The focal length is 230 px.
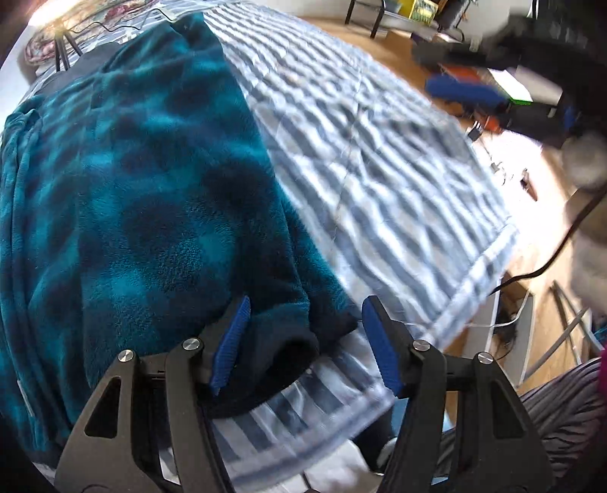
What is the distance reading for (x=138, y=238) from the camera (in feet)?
0.372

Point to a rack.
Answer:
(398, 14)

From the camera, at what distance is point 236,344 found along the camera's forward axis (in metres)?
0.088

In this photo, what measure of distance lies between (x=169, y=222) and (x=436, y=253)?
0.621ft

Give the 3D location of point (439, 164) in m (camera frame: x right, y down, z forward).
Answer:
(0.144, -0.081, 0.205)

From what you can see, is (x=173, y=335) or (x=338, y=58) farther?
(x=338, y=58)

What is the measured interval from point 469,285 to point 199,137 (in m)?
0.237

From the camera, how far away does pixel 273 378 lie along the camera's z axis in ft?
0.347

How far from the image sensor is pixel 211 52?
17.1 cm

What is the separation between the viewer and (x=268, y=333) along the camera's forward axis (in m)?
0.107

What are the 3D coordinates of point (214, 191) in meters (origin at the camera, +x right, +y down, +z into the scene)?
(-0.054, -0.031, 0.134)

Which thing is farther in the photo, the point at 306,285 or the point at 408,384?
the point at 306,285

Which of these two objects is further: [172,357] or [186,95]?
[186,95]

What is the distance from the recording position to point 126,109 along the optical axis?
139 millimetres

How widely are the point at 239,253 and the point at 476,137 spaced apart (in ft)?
3.735

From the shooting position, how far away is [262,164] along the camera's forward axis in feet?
0.484

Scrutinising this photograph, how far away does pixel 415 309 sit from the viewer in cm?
14.1

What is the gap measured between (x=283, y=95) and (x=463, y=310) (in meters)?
0.254
